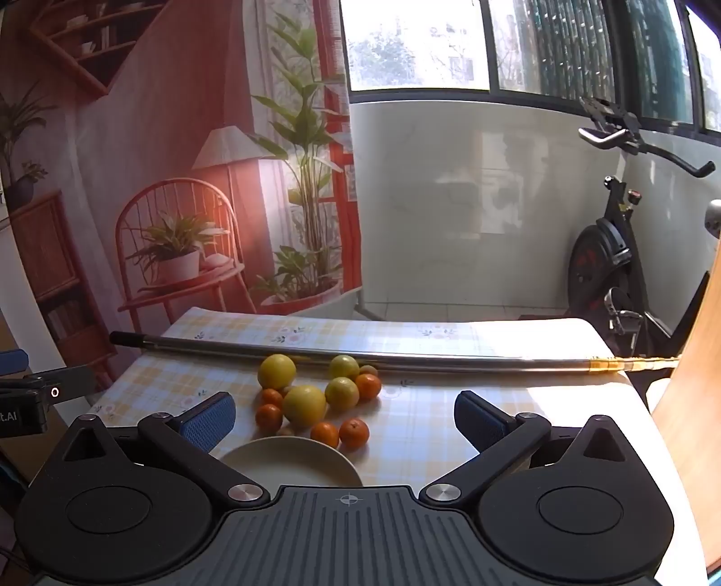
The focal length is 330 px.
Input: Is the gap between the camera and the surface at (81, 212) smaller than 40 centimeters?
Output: nope
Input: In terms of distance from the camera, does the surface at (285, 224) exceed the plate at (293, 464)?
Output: yep
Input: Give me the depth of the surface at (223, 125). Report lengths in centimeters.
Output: 89.1
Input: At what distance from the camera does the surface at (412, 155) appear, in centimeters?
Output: 132.7
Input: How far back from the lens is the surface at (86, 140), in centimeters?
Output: 66.4
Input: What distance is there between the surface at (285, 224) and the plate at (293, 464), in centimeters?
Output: 94.3
